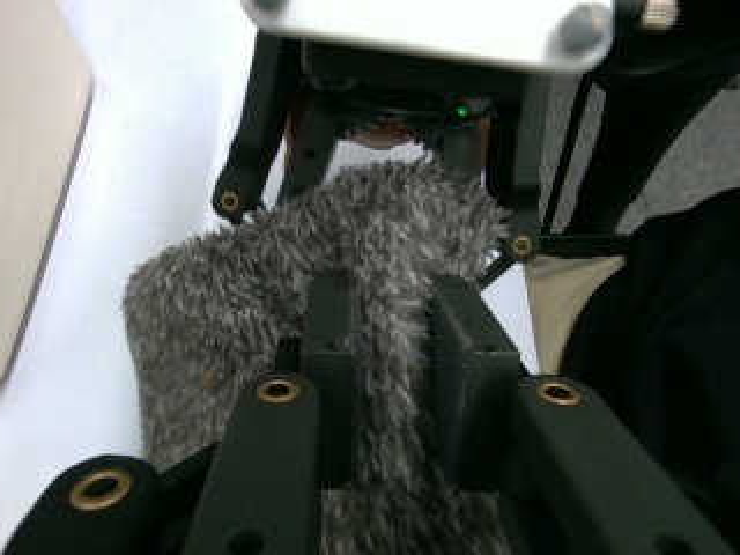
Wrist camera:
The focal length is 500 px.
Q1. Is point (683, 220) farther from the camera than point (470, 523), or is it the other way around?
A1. point (683, 220)

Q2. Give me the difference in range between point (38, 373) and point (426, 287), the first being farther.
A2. approximately 0.161 m

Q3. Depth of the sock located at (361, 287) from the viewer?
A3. approximately 0.096 m

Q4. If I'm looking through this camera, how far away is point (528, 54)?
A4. approximately 0.105 m

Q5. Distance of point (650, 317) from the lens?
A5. approximately 0.353 m

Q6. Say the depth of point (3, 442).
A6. approximately 0.243 m

